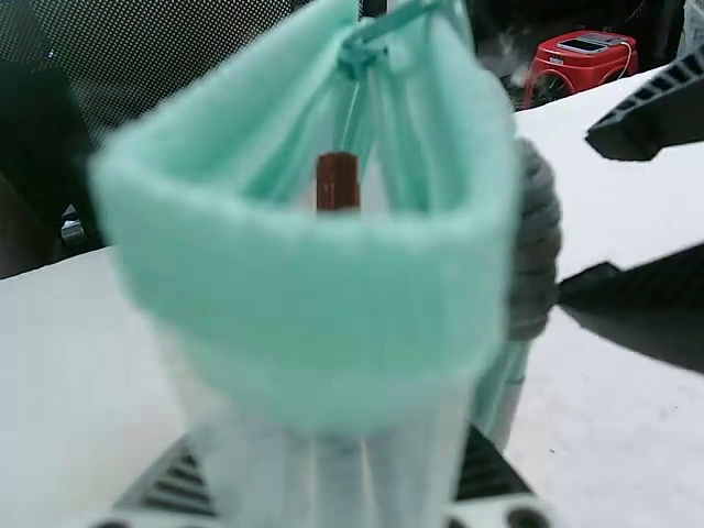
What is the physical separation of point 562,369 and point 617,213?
160 millimetres

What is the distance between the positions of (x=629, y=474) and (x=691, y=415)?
0.159ft

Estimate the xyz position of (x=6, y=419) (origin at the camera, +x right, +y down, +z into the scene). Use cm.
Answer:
(-21.2, 9.4, 30.3)

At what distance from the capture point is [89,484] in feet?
0.85

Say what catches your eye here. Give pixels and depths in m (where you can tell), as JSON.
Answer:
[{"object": "pouch", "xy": [320, 276]}, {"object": "red-brown pen", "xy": [338, 182], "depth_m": 0.110}]

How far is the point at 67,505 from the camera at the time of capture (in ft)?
0.83

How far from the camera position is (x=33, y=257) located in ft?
3.80

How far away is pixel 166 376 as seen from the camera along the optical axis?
311 mm

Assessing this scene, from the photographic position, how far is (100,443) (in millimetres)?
279

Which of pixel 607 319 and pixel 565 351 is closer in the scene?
pixel 607 319

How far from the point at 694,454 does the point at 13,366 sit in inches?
15.88

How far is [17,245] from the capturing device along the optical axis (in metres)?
1.11

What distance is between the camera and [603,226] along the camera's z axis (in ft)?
1.19

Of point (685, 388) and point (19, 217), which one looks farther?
point (19, 217)

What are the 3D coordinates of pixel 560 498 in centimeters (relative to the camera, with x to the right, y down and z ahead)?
(9.1, 10.2, 21.9)

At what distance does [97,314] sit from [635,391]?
0.35 metres

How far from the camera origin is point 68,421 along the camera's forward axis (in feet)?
0.97

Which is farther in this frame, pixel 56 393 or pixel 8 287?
pixel 8 287
